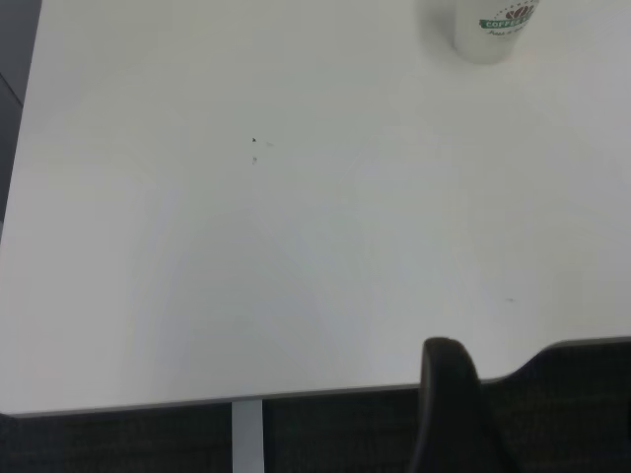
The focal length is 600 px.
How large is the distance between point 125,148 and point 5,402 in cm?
23.8

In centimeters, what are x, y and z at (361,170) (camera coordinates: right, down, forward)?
(3.6, -6.6, 54.7)

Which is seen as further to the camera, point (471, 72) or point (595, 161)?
point (471, 72)

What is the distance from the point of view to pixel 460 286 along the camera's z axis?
499 millimetres

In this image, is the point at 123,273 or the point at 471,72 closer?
the point at 123,273

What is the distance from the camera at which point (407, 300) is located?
1.624 ft

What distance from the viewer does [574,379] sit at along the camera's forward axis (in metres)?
1.314

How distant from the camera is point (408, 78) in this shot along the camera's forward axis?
0.591 m

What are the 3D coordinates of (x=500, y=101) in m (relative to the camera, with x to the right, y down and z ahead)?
(0.169, -0.135, 0.577)

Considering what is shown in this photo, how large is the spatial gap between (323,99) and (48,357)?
33.1 cm

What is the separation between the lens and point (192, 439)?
1.319 metres

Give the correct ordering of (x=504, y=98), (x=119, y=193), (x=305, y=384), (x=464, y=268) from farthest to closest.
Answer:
(x=504, y=98) > (x=119, y=193) > (x=464, y=268) > (x=305, y=384)

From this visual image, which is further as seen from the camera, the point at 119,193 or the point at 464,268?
the point at 119,193

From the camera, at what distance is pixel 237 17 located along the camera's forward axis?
62.6cm

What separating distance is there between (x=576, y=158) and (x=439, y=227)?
0.145 metres

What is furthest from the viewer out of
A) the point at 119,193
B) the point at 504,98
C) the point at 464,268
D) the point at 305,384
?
the point at 504,98

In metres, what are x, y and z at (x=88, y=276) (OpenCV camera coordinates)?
(-0.195, 0.027, 0.508)

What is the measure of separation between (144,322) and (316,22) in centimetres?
34.9

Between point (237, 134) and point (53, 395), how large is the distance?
271 millimetres

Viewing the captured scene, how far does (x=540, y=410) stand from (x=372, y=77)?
95.9 cm

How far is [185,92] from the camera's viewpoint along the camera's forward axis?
58.7 cm

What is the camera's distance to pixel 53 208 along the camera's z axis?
21.08 inches

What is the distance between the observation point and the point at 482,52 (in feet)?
1.921
